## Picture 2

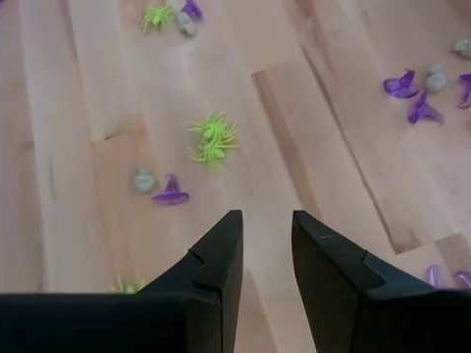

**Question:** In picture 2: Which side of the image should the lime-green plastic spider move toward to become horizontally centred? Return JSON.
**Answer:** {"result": "right"}

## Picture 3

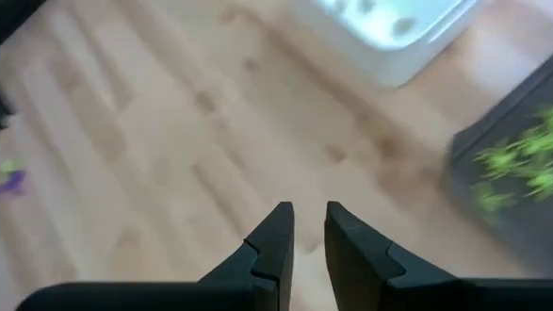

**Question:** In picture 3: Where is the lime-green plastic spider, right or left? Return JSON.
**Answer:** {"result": "right"}

